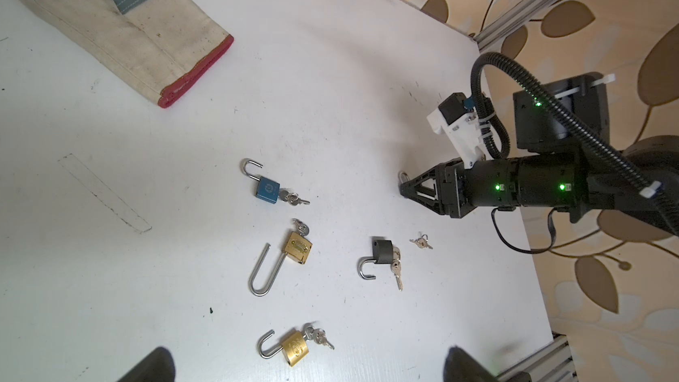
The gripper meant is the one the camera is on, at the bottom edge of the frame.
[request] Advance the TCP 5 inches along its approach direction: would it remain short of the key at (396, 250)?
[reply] Yep
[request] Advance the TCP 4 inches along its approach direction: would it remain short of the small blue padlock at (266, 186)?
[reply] Yep
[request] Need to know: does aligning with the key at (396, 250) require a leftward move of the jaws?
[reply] Nope
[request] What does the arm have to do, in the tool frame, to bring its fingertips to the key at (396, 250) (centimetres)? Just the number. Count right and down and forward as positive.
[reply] [13.1, 14.4, 27.0]
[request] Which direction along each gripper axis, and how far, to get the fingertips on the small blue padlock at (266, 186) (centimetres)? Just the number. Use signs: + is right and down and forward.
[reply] [-4.7, 3.1, 23.1]
